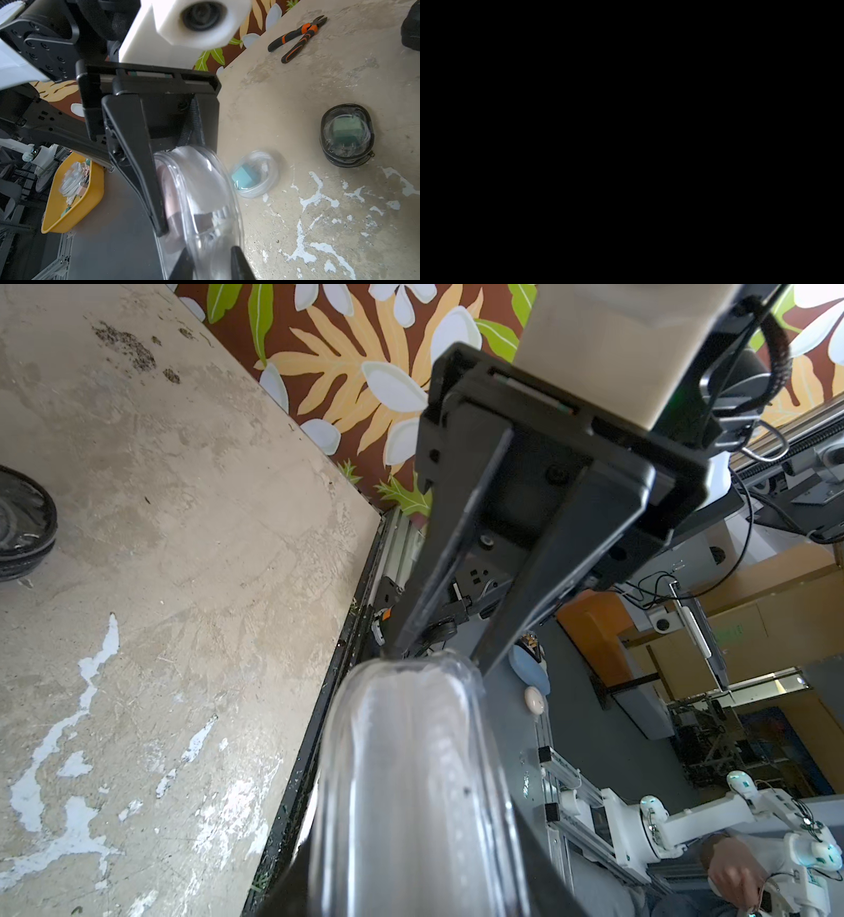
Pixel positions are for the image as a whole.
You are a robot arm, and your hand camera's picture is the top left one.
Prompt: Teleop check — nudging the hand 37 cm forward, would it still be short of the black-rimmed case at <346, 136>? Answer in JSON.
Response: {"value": false}

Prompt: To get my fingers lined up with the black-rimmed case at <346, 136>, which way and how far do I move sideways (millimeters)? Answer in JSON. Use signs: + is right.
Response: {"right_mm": 233}

